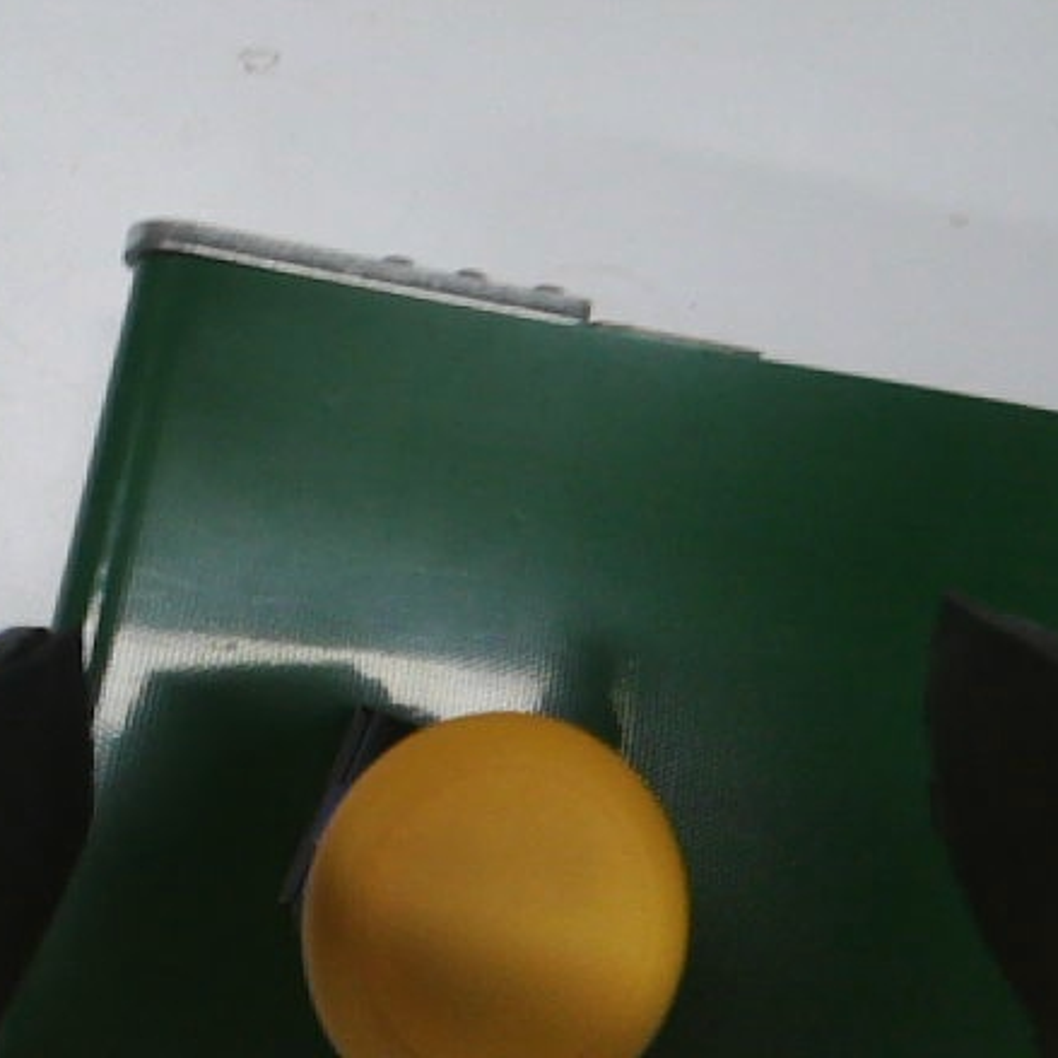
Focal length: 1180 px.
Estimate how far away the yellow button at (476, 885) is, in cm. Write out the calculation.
True span ~ 3.7 cm
Endpoints: (307, 885), (685, 885)
Apparent span = 685 - 307 = 378 px
Distance = focal length * true span / apparent span = 1180 * 3.7 / 378 = 11.6 cm
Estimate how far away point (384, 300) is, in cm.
20.2
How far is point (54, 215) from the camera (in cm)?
26.3
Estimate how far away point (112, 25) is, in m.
0.275
